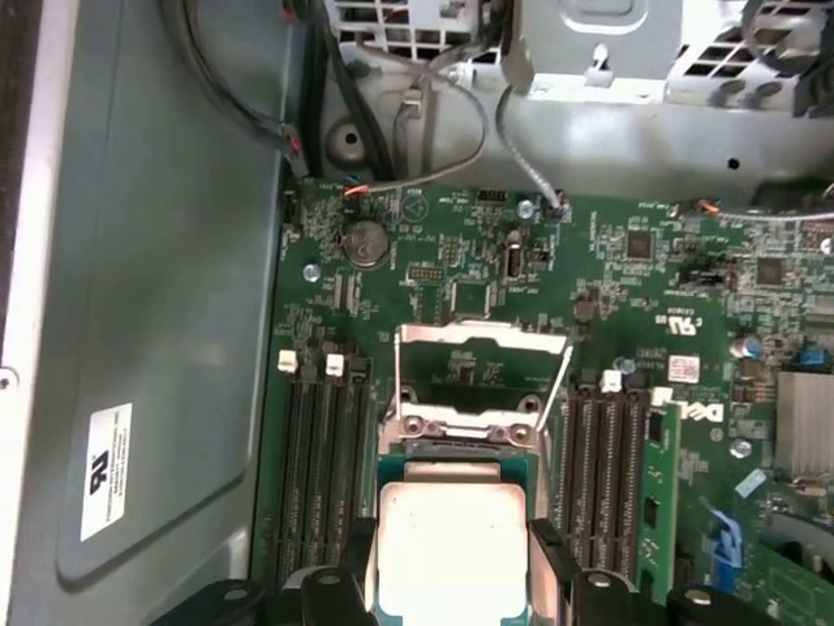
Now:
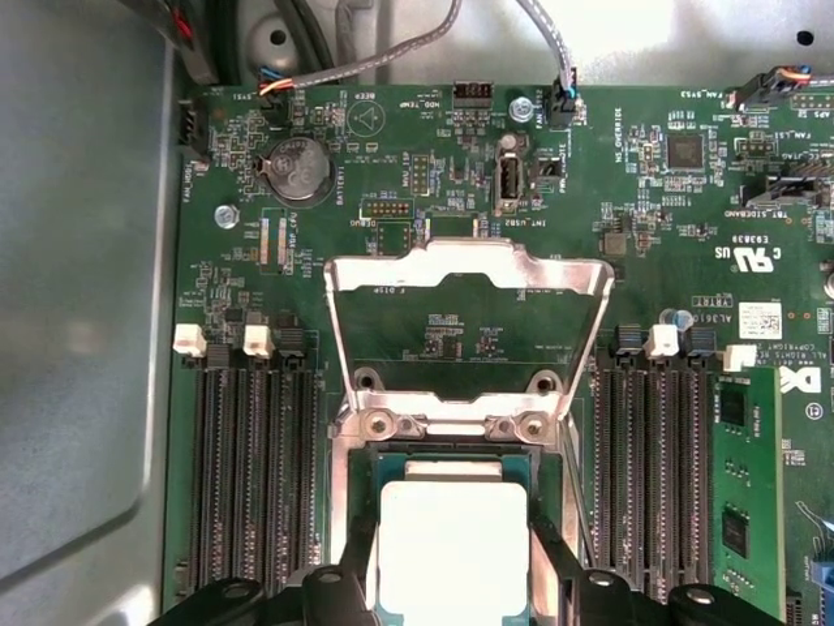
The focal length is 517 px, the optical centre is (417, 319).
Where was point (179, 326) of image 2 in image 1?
[281, 351]
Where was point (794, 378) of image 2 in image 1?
[704, 411]
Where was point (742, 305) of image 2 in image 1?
[671, 357]
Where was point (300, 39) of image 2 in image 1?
[368, 143]
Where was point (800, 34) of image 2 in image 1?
[730, 161]
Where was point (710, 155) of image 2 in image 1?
[657, 250]
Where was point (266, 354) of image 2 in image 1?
[340, 374]
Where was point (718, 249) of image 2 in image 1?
[658, 317]
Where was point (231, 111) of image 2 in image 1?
[317, 196]
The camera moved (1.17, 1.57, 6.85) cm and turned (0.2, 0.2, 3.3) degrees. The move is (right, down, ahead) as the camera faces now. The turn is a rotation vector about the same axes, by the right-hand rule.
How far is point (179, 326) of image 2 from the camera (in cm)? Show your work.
In image 1: (281, 351)
Lens distortion: small
Corrected for the turn = (281, 351) rotated by (-0.2, -0.2, -3.3) degrees = (281, 361)
Parallax in x = 281 - 179 = 102 px
Pixels from centre = 281 - 417 = -136 px
Depth = (focal length * move right - pixels from centre * move ahead) / parallax = (517 * 1.17 - (-136) * 6.85) / 102 = (604.89 - (-931.6)) / 102 = 1536.49 / 102 = 15.1 cm
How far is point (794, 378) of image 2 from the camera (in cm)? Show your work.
In image 1: (704, 411)
Lens distortion: small
Corrected for the turn = (704, 411) rotated by (-0.2, -0.2, -3.3) degrees = (707, 396)
Parallax in x = 707 - 794 = -87 px
Pixels from centre = 707 - 417 = 290 px
Depth = (focal length * move right - pixels from centre * move ahead) / parallax = (517 * 1.17 - 290 * 6.85) / (-87) = (604.89 - 1986.5) / (-87) = -1381.61 / (-87) = 15.9 cm
